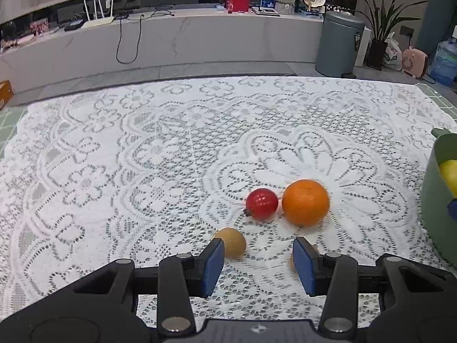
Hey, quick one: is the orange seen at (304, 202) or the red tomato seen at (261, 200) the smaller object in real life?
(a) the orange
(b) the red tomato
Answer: (b)
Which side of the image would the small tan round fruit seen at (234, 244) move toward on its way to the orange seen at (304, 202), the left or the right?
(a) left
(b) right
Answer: (b)
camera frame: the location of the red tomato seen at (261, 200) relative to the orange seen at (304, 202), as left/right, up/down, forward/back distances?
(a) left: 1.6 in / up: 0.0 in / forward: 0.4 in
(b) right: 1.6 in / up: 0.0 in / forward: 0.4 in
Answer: (a)
